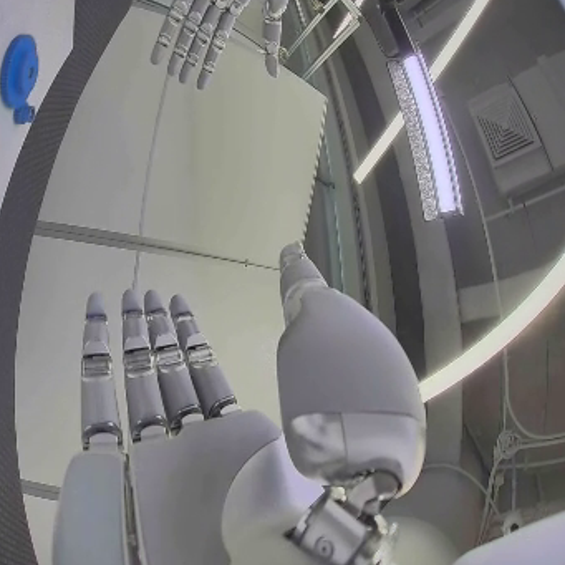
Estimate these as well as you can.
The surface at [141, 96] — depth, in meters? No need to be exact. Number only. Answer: 0.64
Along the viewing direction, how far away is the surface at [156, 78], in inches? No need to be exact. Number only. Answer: 26
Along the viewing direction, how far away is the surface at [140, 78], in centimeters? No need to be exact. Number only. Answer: 62
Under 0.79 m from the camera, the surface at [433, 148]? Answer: Yes.
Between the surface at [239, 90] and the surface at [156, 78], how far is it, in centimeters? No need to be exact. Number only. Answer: 38
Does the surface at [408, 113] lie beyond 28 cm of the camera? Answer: Yes.
